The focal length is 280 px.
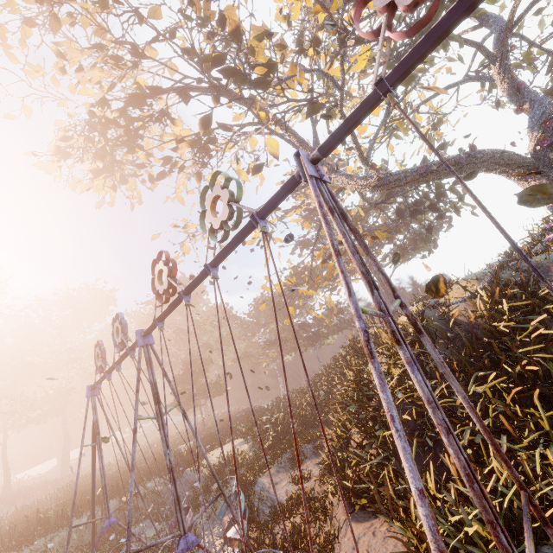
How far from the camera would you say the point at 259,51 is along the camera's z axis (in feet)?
31.9

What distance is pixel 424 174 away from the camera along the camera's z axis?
41.0 ft

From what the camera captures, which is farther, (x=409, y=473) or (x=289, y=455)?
(x=289, y=455)

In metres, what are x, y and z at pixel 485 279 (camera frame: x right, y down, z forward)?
(7.67, 0.11, 10.16)

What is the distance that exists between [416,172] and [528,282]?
270 inches

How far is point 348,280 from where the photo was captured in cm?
249

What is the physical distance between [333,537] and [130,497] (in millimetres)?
4860

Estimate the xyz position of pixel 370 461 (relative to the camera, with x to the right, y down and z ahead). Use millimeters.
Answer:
(2669, 5276, 7871)

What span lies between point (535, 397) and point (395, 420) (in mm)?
6019

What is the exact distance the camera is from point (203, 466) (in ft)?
48.4

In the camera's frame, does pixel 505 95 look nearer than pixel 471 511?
No

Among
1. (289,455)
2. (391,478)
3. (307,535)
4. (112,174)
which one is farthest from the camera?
(112,174)

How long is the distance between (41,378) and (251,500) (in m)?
57.9

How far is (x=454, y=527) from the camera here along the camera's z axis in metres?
5.05

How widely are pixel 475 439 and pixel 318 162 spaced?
23.3 feet

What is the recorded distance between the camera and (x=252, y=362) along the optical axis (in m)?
55.5

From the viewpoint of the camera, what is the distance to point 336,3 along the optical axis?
38.5 feet

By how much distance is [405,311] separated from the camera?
308 centimetres

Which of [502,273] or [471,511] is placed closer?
[471,511]

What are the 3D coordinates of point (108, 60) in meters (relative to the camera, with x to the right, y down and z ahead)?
(-8.10, -10.39, 13.32)

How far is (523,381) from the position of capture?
6.84 meters

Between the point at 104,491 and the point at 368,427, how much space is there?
9265mm

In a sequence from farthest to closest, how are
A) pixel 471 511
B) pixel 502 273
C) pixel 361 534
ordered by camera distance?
pixel 502 273 → pixel 361 534 → pixel 471 511
